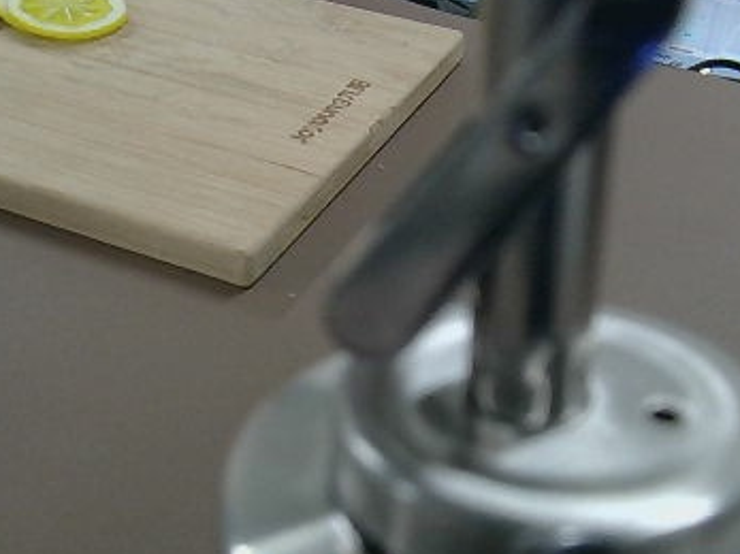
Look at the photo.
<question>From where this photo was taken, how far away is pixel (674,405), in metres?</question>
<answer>About 0.153 m.</answer>
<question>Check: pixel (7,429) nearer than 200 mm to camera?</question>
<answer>No.</answer>
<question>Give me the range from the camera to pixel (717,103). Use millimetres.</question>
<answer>About 530 mm.</answer>
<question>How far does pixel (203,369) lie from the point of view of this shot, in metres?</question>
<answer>About 0.341 m.</answer>
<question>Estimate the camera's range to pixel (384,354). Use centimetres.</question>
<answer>About 14.1 cm.</answer>
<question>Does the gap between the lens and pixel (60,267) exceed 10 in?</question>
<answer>Yes.</answer>
